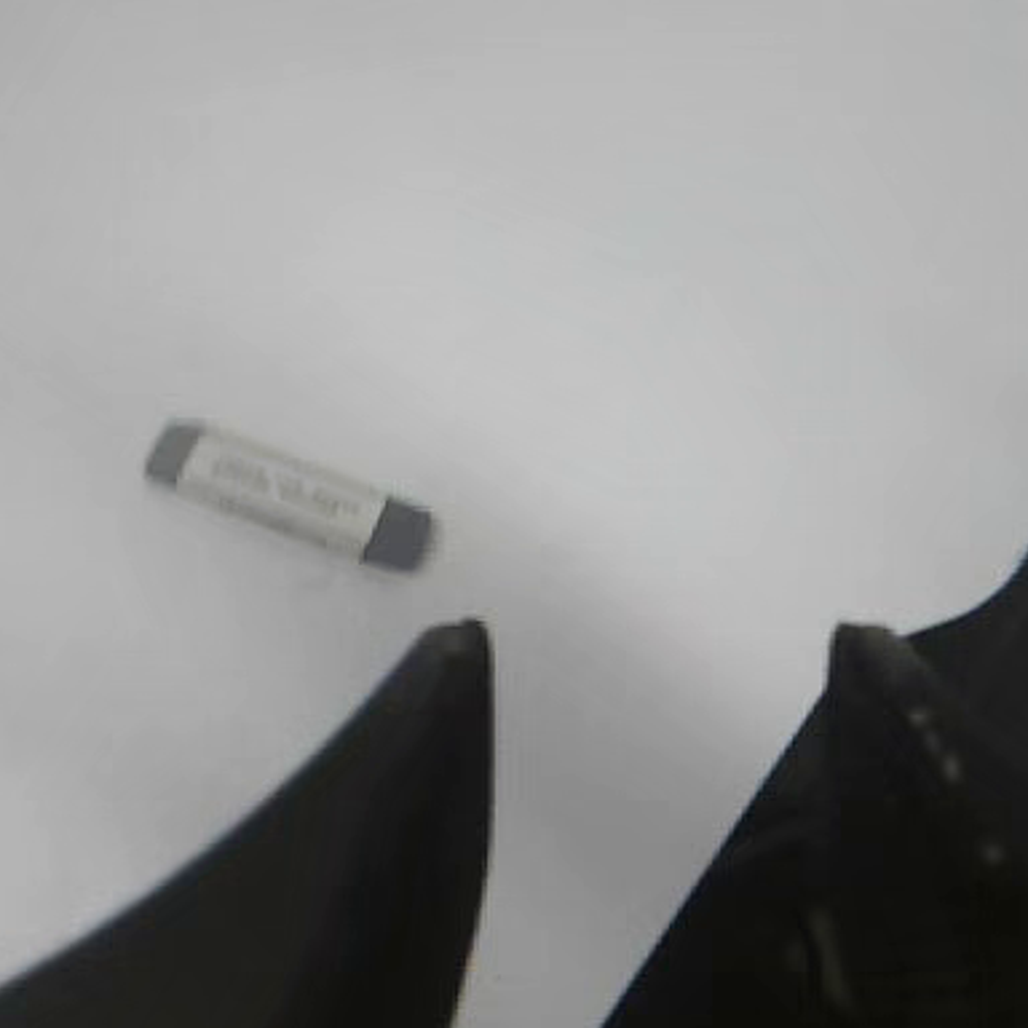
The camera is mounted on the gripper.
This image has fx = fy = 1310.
What's the end-to-end length of the eraser?

approx. 6.6 centimeters

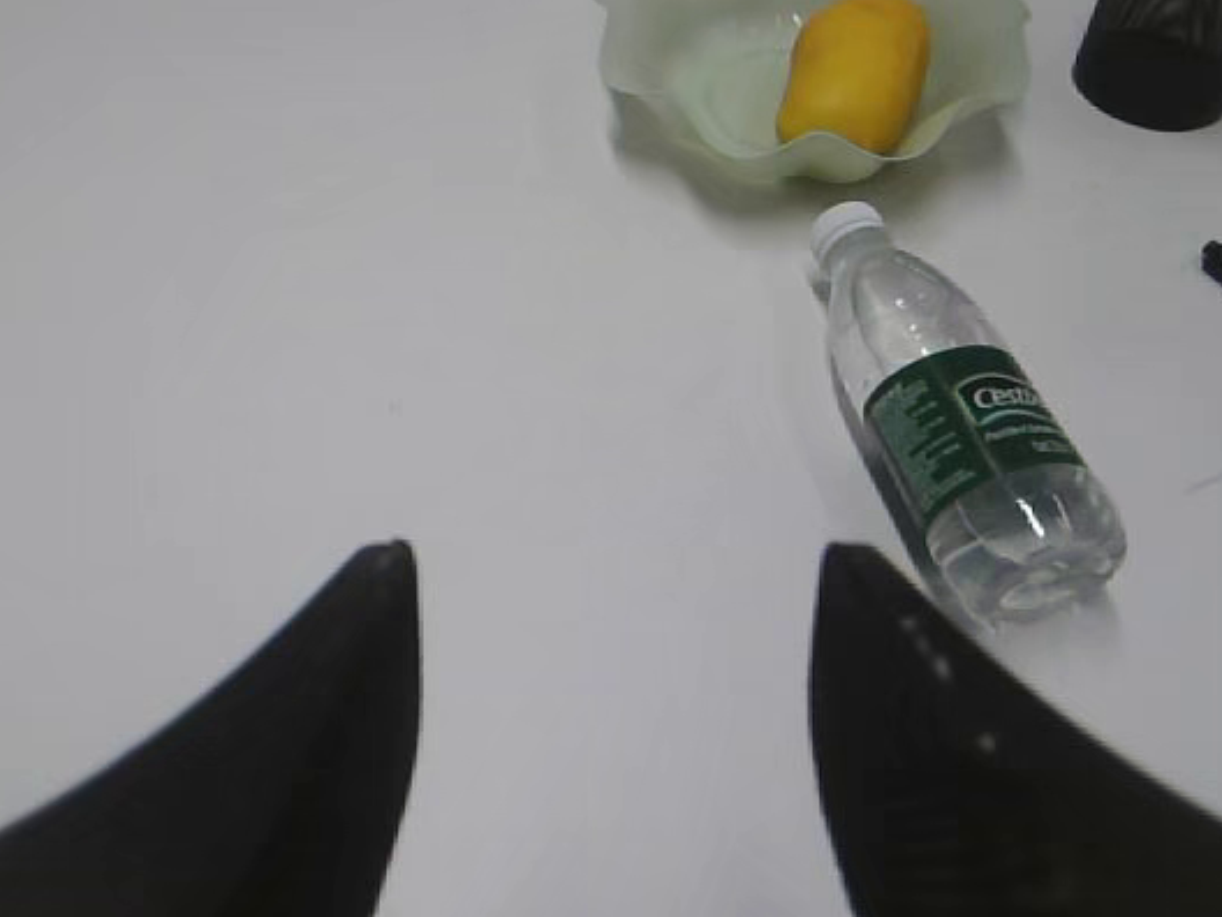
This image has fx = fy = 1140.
What's the end-to-end length of the bottle?

approx. 17.5 centimeters

